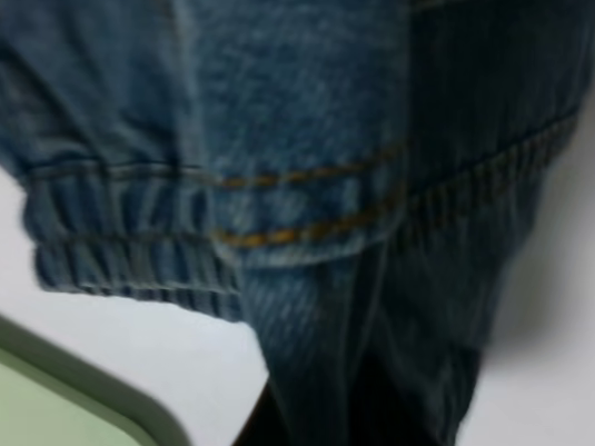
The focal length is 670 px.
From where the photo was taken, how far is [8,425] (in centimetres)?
27.7

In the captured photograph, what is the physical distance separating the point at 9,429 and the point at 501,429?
0.194 meters

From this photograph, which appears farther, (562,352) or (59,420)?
(59,420)

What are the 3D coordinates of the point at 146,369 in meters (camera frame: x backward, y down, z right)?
(-0.259, 0.056, -0.058)

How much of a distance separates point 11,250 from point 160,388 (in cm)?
7.7

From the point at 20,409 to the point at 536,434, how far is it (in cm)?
19.8

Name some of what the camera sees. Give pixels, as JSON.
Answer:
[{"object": "denim", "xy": [305, 139]}]

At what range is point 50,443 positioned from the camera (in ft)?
0.904

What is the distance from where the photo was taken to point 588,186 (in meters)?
0.210

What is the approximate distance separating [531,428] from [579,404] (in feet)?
0.061

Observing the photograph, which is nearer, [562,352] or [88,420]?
[562,352]

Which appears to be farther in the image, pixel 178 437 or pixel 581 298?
pixel 178 437

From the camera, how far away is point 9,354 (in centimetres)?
26.7

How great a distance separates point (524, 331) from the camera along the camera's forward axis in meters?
0.227

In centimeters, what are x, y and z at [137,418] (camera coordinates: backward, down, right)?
(-26.5, 7.7, -6.3)

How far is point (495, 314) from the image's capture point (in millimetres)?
220

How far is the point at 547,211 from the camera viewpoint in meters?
0.214

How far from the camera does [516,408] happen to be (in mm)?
235
